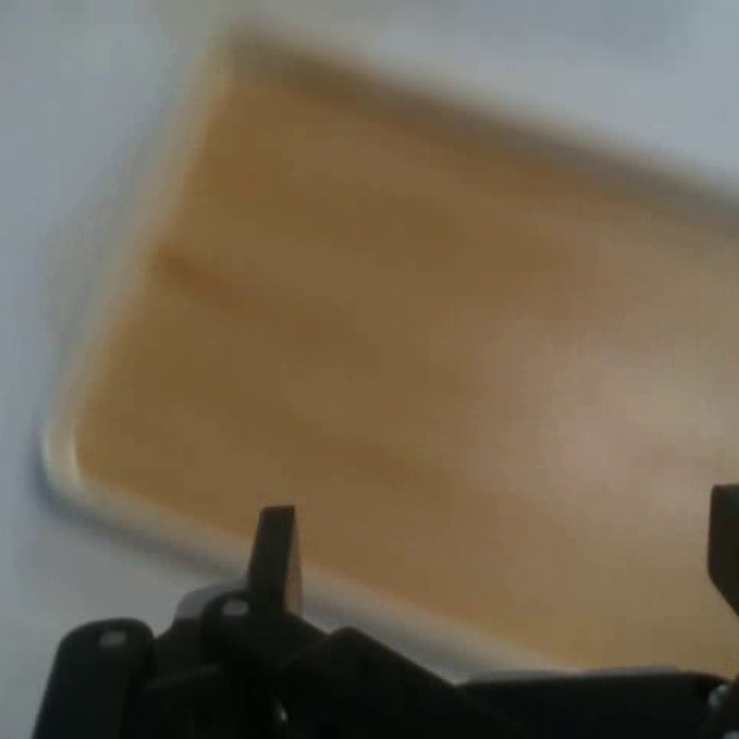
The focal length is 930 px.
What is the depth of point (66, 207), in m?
0.373
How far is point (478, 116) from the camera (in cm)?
38.1
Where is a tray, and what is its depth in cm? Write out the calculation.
Location: (454, 416)
Edge pixels: (390, 622), (556, 140)
Size in pixels = sqrt((556 - 390)**2 + (622 - 140)**2) = 510 px
Real size ~ 20.1 cm
Depth = focal length * real size / size in pixels = 930 * 20.1 / 510 = 36.7 cm
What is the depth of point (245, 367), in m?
0.356
